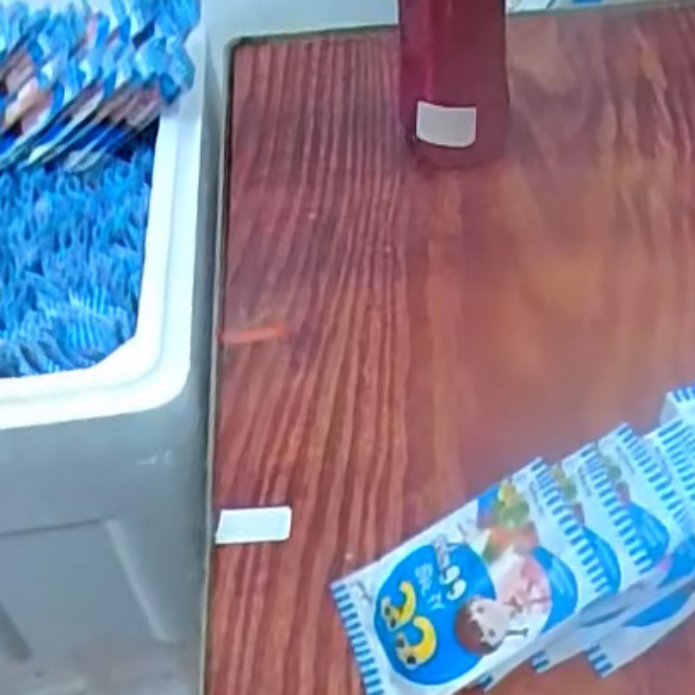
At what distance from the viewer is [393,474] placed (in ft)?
1.470

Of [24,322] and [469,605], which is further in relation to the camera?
[24,322]

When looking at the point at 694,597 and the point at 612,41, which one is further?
the point at 612,41

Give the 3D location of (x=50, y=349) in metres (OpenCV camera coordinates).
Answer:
(-0.152, 0.001, 0.516)

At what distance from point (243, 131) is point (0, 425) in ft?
0.922

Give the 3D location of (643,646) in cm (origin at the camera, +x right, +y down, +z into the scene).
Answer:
(11.6, 11.7, 37.7)

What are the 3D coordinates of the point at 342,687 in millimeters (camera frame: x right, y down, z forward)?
(-1, 133, 385)

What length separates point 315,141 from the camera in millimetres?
649

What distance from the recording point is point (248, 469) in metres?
0.460

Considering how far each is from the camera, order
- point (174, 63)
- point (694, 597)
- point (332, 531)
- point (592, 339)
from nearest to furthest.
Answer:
point (694, 597) < point (332, 531) < point (592, 339) < point (174, 63)

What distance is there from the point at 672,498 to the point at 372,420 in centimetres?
15.4

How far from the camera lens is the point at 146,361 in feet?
1.629

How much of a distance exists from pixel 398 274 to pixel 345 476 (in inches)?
5.38

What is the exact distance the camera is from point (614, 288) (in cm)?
52.3

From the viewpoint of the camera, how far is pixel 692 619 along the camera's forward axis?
378 millimetres

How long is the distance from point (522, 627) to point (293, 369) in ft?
0.617

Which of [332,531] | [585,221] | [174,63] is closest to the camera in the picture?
[332,531]

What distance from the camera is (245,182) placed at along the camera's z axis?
62.6 centimetres

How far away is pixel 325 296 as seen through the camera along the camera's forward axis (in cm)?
52.2

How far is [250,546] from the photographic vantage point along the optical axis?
43.2 centimetres

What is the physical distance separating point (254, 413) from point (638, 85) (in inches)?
14.08

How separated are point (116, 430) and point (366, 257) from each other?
0.562 feet

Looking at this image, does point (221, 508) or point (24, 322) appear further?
point (24, 322)
